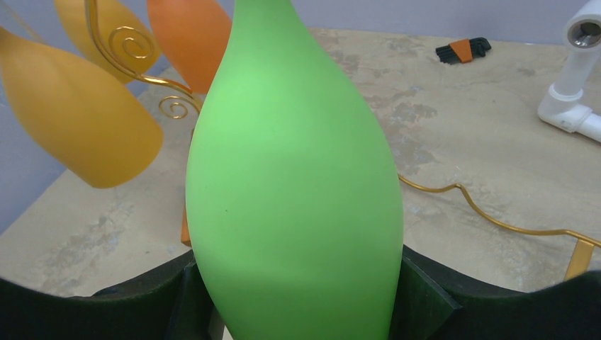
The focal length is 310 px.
Which of the surface at <573, 195> and the surface at <237, 327> is the camera farther from? -> the surface at <573, 195>
Which is at a greater distance from the camera, the surface at <526, 210> or the surface at <381, 59>? -> the surface at <381, 59>
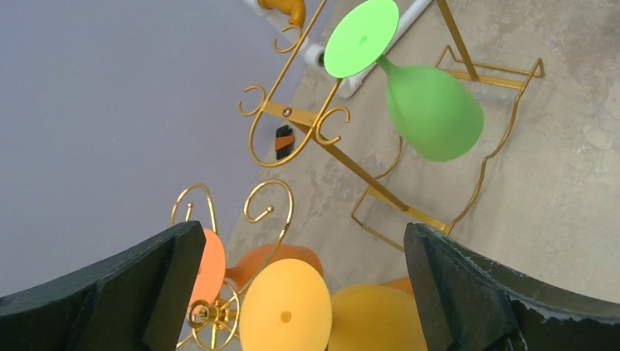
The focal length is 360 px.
Which of the surface at <245, 269> and the surface at <167, 225> is the camera farther from? -> the surface at <167, 225>
Which is at a greater distance from the camera, the surface at <441, 285> or the surface at <427, 52>? -> the surface at <427, 52>
